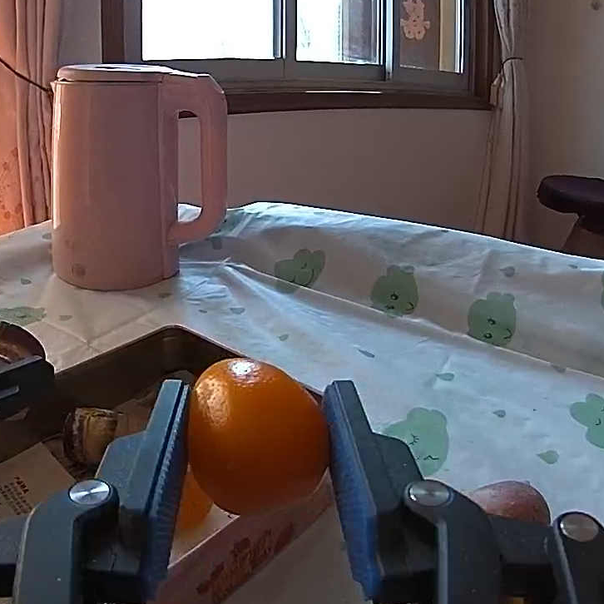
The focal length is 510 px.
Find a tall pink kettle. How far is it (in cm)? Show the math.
Pixel: (120, 232)
Endpoints: (138, 286), (140, 65)
Size in the image = sqrt((140 - 138)^2 + (286 - 65)^2) = 221 px
Real size ≈ 21.3 cm
Distance from the camera = focal length * real size / size in the image = 510 * 21.3 / 221 = 49.2 cm
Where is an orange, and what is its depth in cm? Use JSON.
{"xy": [258, 443], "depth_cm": 10.1}
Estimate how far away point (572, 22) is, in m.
1.914
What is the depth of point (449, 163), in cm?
205.4
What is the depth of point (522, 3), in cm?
187.9
